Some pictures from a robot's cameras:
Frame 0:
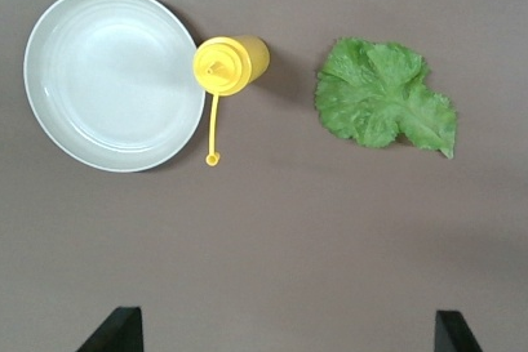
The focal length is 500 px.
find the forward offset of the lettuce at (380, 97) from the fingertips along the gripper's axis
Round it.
0.37 m
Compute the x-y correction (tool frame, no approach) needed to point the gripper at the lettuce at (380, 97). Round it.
0.07 m to the right and 0.06 m up
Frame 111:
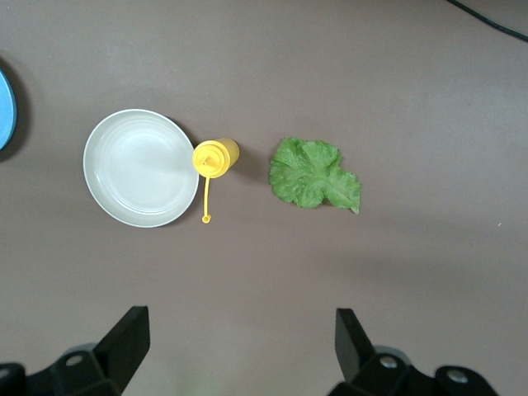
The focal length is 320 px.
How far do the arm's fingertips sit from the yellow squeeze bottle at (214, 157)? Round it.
0.26 m
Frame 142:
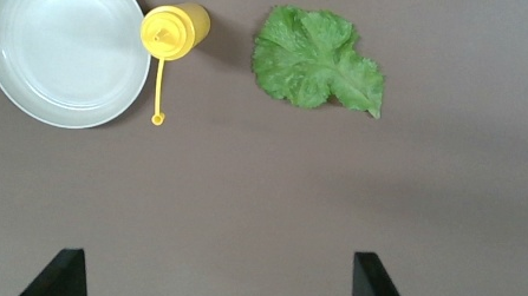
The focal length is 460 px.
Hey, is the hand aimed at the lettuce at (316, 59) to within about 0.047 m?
no
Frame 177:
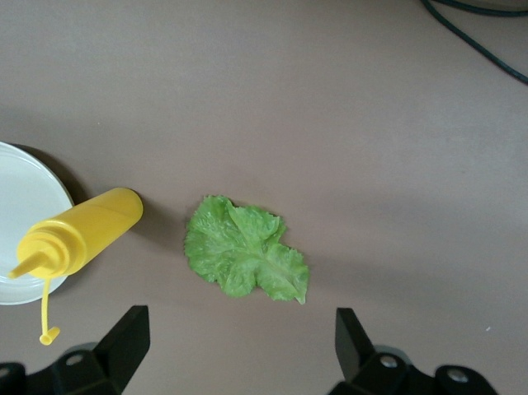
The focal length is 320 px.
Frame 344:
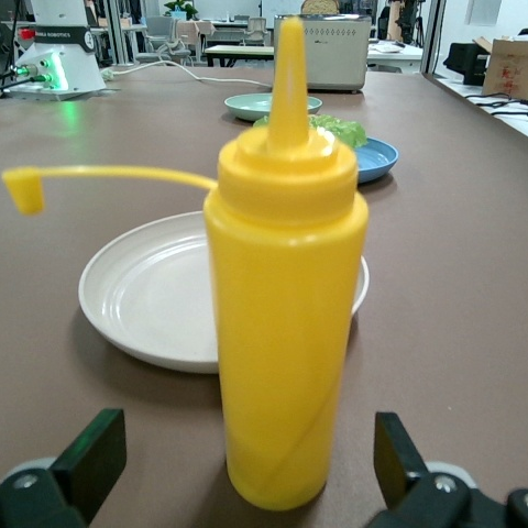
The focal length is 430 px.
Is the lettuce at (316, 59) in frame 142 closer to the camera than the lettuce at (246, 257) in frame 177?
no
